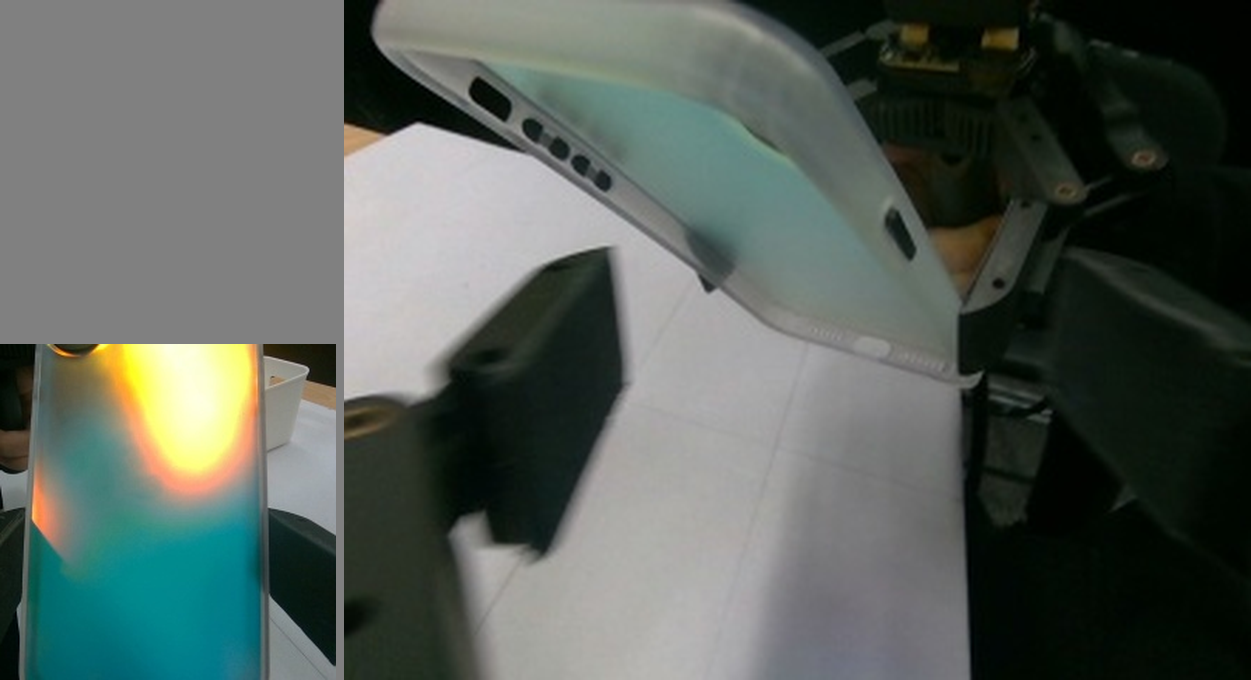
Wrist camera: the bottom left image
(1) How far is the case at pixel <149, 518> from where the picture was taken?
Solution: 78 mm.
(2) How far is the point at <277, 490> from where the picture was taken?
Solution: 378 mm.
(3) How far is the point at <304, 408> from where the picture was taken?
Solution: 513 mm.
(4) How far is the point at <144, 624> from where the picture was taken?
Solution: 77 mm.
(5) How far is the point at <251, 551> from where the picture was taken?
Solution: 82 mm.
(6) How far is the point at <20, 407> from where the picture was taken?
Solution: 197 mm.
